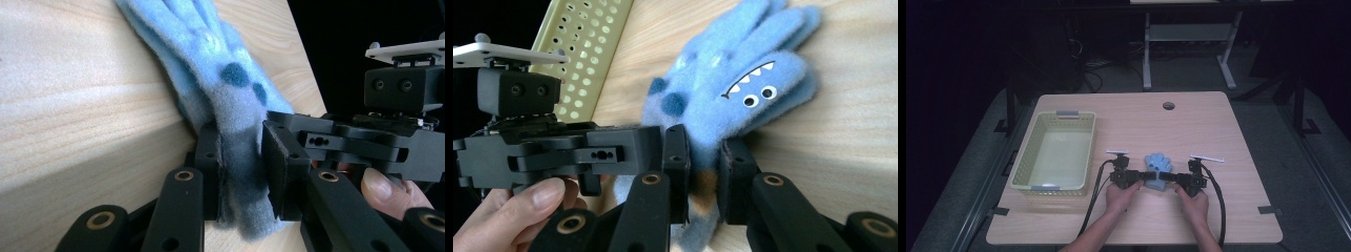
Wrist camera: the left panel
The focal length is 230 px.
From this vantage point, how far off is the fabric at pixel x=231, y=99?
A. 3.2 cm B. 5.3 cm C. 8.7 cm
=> C
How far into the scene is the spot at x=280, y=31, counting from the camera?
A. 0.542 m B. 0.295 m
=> B
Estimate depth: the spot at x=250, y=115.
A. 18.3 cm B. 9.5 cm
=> B
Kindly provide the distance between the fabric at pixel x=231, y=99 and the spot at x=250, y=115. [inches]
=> 0.5 in.
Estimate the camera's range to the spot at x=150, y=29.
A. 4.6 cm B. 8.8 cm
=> B
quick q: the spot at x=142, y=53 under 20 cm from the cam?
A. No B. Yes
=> B
